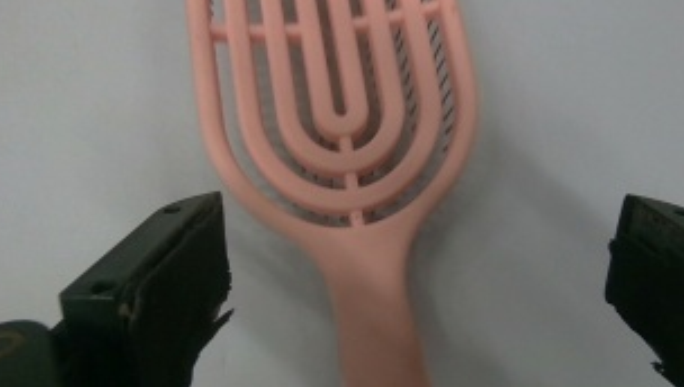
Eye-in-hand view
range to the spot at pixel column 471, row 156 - 0.161 m.
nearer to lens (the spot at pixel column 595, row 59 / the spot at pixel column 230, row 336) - The spot at pixel column 230, row 336.
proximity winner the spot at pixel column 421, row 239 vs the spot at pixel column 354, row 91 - The spot at pixel column 354, row 91.
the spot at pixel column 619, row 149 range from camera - 0.163 m.
